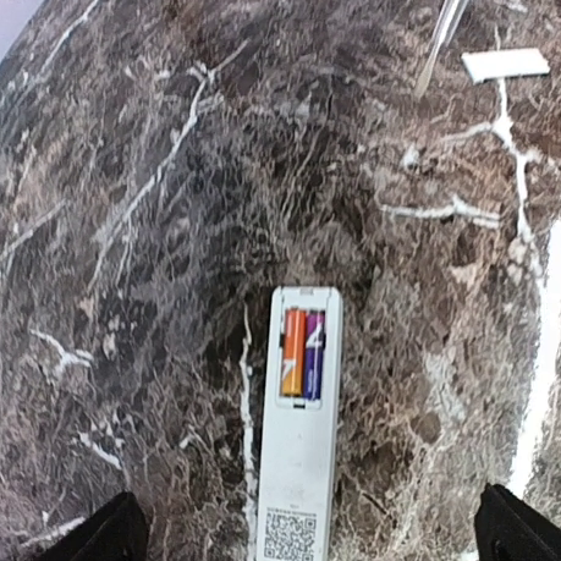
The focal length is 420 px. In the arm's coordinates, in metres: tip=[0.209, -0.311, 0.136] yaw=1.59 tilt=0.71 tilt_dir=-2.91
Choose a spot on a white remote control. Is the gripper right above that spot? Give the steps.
White remote control: at (306, 323)
Where the gripper would land: (355, 458)
Error right in the picture ≈ -0.021 m
Error up in the picture ≈ 0.070 m
Picture right, in the arm's axes = (cos(yaw), sin(yaw)) = (cos(1.59), sin(1.59)) = (-0.019, 1.000)
Picture up, in the arm's axes = (-sin(yaw), cos(yaw)) = (-1.000, -0.019)
Move = error right × picture right + error up × picture up = -0.021 × (-0.019, 1.000) + 0.070 × (-1.000, -0.019) = (-0.070, -0.022) m
Target = tip + move = (0.209, -0.311) + (-0.070, -0.022) = (0.139, -0.333) m
Distance to move = √((-0.070)² + (-0.022)²) = 0.073 m
Lined up (within 0.02 m)? 0.073 ≥ 0.02, so no
